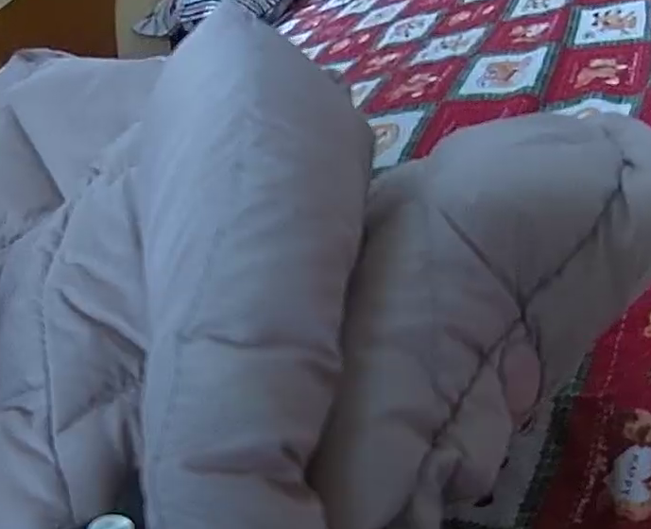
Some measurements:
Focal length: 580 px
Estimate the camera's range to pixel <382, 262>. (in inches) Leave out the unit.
4.0

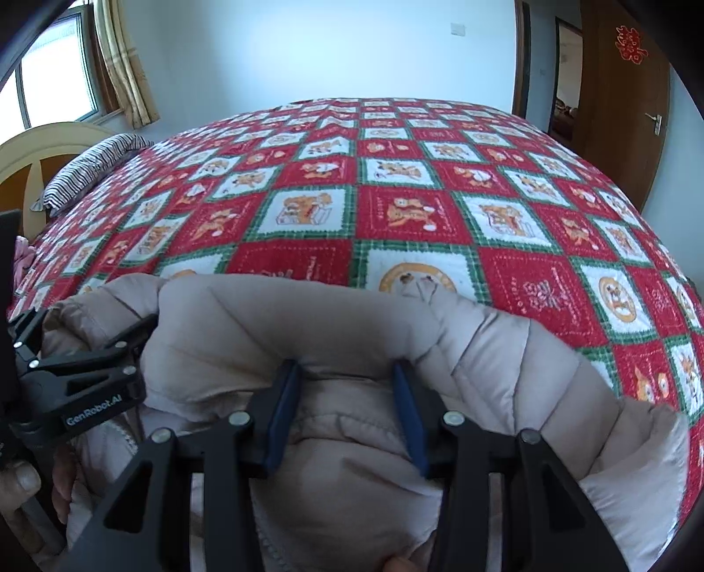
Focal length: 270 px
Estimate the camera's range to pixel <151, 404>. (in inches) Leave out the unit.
3.9

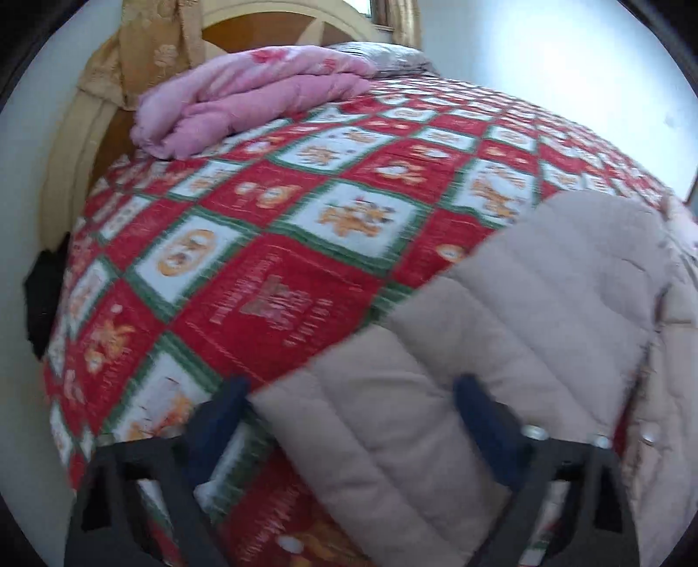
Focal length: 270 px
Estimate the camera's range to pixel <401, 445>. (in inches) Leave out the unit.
3.5

